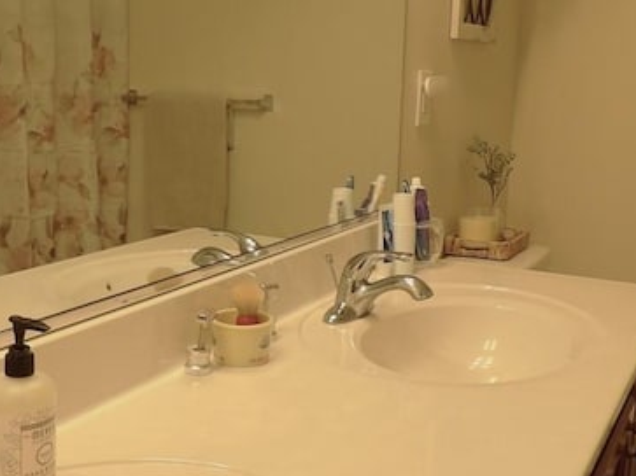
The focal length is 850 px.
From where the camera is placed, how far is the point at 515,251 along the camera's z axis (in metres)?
2.39

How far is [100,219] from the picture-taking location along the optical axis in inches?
47.1

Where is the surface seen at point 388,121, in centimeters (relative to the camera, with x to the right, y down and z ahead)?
(16, -26, 192)

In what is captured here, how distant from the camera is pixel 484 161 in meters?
2.56

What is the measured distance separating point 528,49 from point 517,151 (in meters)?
0.33

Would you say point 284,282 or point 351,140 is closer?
point 284,282

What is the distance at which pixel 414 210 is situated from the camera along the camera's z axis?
184cm

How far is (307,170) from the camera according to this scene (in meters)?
1.70

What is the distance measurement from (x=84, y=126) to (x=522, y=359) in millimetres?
945

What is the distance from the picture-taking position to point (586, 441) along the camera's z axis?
1.04 metres

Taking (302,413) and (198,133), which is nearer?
(302,413)

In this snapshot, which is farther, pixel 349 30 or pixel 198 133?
pixel 349 30

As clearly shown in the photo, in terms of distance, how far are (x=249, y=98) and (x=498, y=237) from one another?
1.04 m

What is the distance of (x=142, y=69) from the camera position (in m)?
1.26

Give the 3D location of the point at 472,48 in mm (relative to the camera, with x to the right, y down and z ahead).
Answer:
(424, -527, 2383)

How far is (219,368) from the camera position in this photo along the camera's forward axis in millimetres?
1224

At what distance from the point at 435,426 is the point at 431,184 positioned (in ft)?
4.01

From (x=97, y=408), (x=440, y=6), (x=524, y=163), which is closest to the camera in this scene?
(x=97, y=408)

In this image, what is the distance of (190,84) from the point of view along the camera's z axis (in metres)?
1.37

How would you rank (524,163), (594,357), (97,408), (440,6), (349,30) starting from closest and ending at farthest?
(97,408)
(594,357)
(349,30)
(440,6)
(524,163)

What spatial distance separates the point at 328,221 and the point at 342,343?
439 millimetres

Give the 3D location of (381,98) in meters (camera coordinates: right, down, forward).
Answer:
(0.14, -0.31, 1.89)

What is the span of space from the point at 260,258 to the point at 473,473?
666 mm
